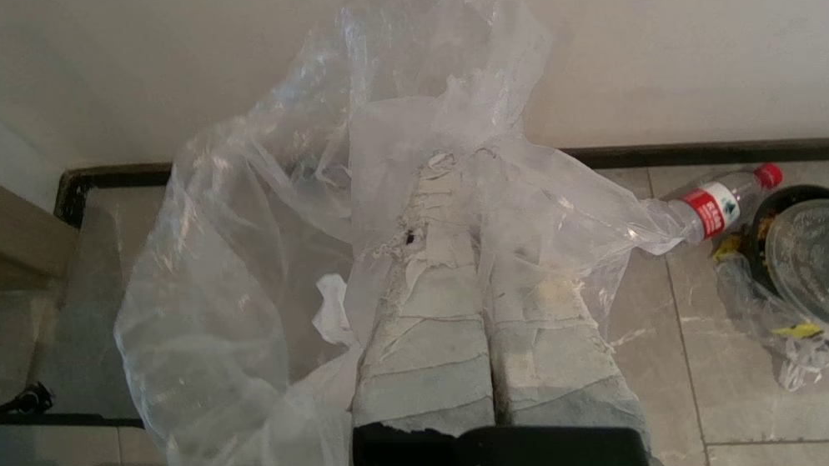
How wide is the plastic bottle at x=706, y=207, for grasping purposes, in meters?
Roughly 0.055 m.
